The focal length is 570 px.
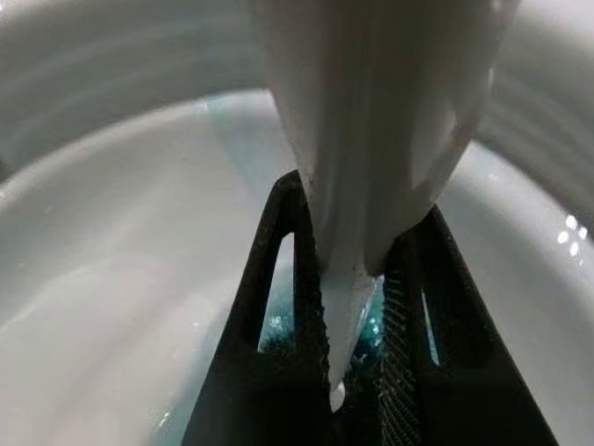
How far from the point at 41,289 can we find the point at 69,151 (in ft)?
0.218

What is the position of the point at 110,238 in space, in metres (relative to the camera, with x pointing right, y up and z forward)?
(-0.088, -0.007, 0.264)

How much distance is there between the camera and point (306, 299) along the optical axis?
0.092 metres

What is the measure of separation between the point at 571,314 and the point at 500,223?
0.141 ft

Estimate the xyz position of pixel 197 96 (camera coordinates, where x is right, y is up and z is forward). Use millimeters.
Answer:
(-43, 55, 243)

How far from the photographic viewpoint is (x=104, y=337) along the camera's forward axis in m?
0.274

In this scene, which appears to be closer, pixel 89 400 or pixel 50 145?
pixel 50 145

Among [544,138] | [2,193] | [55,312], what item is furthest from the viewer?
[55,312]

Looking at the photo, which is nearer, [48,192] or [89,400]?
[48,192]

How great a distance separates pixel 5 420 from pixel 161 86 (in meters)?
0.165

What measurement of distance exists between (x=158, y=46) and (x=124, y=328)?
0.454 feet

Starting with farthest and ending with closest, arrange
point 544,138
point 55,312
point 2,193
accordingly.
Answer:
point 55,312 → point 2,193 → point 544,138

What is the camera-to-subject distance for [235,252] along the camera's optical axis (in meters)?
0.287

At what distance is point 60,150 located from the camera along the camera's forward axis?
23.6 centimetres

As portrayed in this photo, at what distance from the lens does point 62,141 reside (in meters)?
0.233

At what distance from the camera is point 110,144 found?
9.62 inches

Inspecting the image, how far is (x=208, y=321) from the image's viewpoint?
293 mm

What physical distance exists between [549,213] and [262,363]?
0.534 ft

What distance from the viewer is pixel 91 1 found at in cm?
19.6

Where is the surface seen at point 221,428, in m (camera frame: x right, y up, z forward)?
(-0.010, -0.027, 0.073)

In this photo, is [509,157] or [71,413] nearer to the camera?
[509,157]

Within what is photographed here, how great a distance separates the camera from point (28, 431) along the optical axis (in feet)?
0.842
